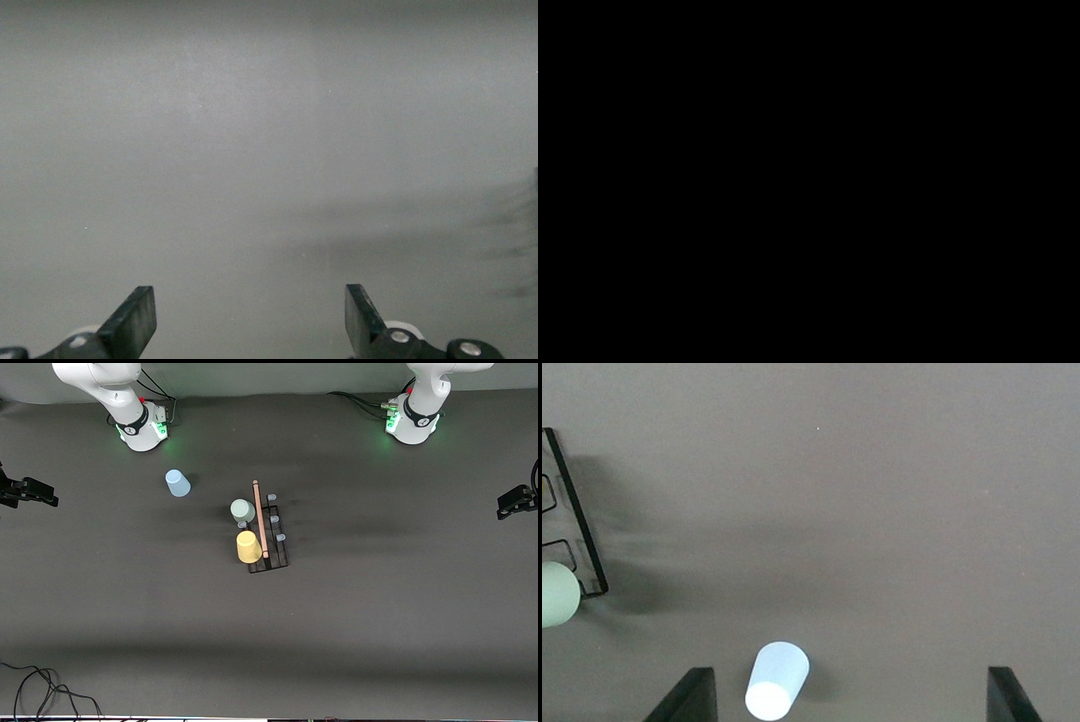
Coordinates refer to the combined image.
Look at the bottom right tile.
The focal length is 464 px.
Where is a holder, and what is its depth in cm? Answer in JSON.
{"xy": [572, 519], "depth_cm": 60.5}
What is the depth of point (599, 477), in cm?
58.8
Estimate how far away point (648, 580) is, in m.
0.63
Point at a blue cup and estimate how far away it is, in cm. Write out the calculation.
Pixel: (778, 679)
Edge pixels: (756, 718), (793, 644)
Size in the image = sqrt((793 - 756)^2 + (718 - 644)^2) = 83 px
Actual size: about 10.7 cm
Distance = focal length * actual size / size in the image = 464 * 10.7 / 83 = 59.8 cm
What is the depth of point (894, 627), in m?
0.64
